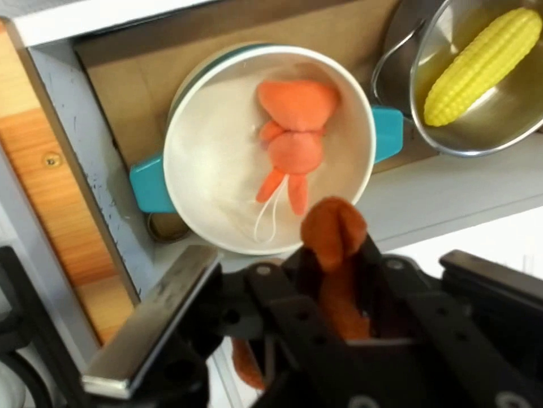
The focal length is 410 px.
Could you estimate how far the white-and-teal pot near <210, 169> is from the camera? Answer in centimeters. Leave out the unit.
28.0
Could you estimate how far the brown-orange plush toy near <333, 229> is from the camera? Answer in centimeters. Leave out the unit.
14.5
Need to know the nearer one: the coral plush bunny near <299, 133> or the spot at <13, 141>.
spot at <13, 141>
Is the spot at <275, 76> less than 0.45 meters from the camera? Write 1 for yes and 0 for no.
1
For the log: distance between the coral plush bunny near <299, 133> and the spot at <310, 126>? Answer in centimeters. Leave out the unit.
0.8
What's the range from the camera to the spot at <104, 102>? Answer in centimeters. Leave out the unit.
26.2
